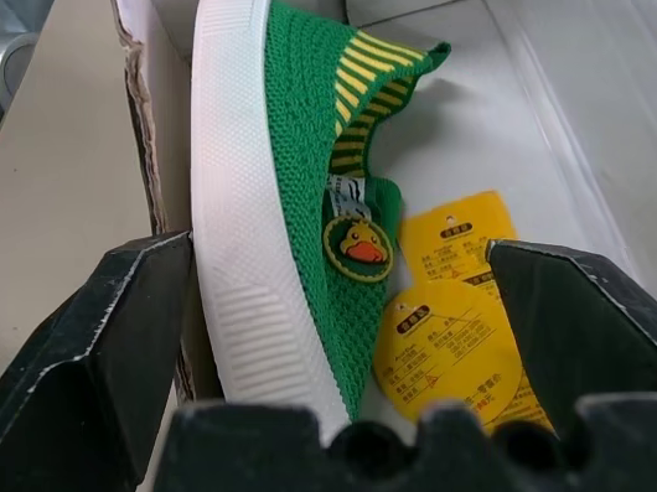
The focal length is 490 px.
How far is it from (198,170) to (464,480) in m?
0.084

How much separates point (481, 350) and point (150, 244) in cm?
11.1

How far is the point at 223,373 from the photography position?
0.311 ft

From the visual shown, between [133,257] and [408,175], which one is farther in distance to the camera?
[408,175]

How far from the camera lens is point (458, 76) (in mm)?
186

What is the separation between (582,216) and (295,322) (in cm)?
11.6

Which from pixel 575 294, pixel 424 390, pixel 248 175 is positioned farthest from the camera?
pixel 424 390

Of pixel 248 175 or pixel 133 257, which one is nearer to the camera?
pixel 133 257

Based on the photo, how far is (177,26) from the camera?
0.162m

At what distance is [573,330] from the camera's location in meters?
0.078

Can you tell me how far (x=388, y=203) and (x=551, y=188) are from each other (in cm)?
5.8

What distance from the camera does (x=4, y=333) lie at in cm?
16.2

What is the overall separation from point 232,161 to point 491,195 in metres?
0.099

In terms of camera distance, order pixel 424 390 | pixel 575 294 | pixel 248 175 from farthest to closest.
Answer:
pixel 424 390, pixel 248 175, pixel 575 294

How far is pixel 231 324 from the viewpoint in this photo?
97 mm

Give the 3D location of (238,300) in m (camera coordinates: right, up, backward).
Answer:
(-0.018, -0.011, -0.098)

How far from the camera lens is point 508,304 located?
10.0 centimetres

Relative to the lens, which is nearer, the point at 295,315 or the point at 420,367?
the point at 295,315

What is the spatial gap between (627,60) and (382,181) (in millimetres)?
76

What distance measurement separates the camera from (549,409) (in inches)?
3.38

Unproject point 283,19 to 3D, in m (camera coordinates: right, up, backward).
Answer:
(-0.013, 0.065, -0.136)

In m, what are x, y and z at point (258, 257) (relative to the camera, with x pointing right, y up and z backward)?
(-0.015, -0.002, -0.102)

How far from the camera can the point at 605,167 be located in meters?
0.157
